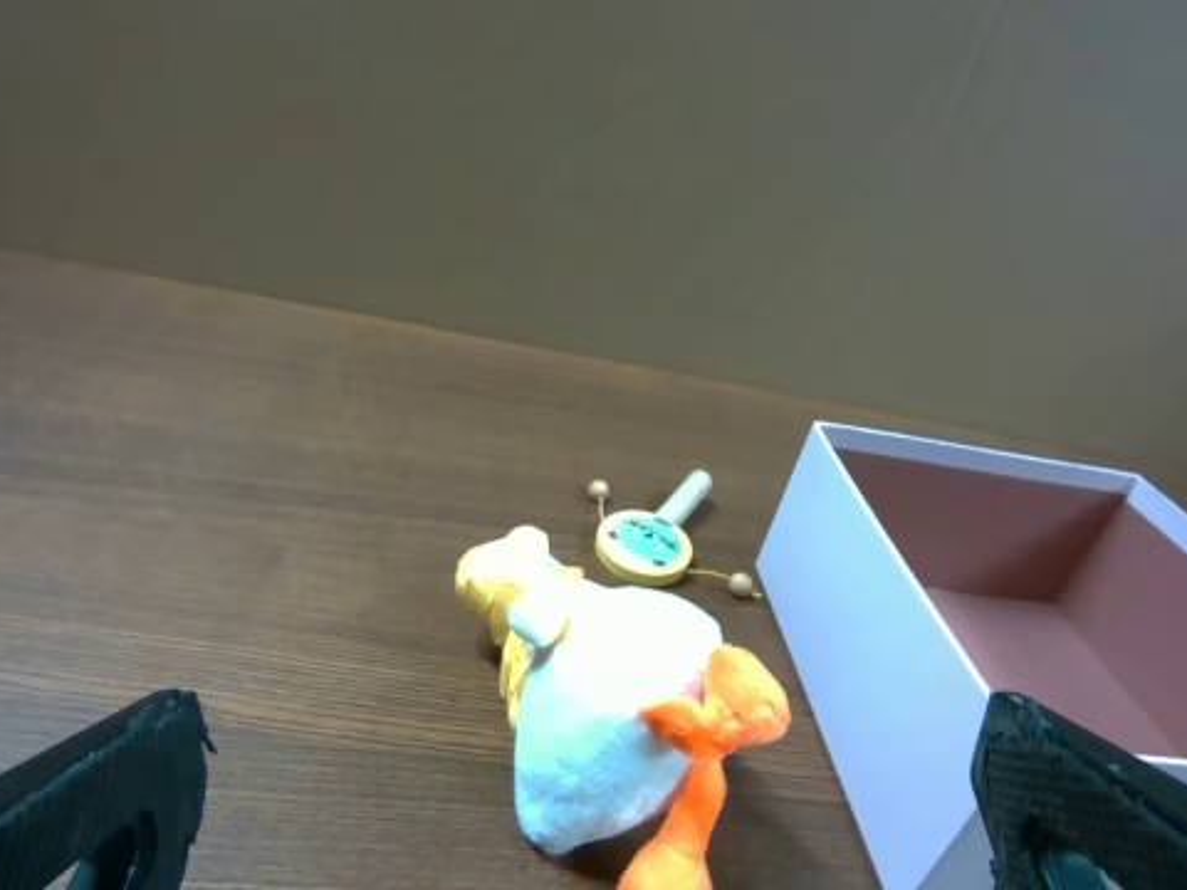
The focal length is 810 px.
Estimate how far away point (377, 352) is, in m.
0.550
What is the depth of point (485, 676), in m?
0.324
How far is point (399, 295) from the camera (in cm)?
59.4
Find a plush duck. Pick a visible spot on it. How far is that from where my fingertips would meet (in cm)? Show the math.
Where the fingertips would meet: at (588, 730), depth ≈ 9.5 cm
Plush duck: at (639, 700), depth ≈ 23.7 cm
Ahead = object depth - fingertip depth = 23.7 - 9.5 = 14.2 cm
Right of the fingertips ≈ 1.4 cm
Down from the fingertips ≈ 4.2 cm
Distance = √(ahead² + right² + down²) = √(14.2² + 1.4² + 4.2²) = 14.9 cm
